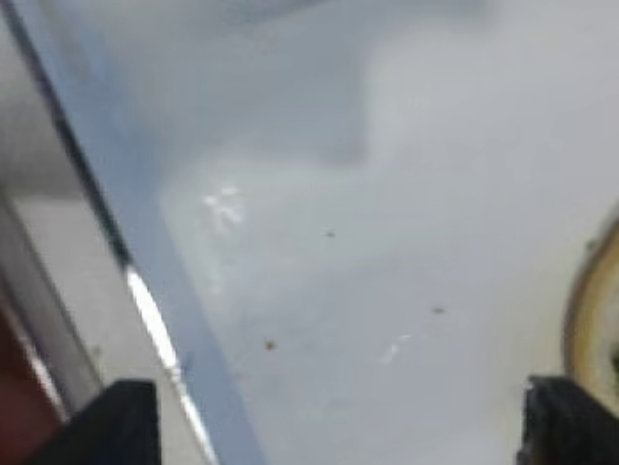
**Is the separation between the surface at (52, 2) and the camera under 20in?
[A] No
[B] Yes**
B

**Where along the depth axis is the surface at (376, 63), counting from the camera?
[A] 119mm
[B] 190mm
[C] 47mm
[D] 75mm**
B

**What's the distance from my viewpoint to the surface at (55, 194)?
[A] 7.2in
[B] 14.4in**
A

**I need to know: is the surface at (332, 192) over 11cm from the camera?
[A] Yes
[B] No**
A

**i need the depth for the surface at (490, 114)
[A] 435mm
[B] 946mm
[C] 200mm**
C

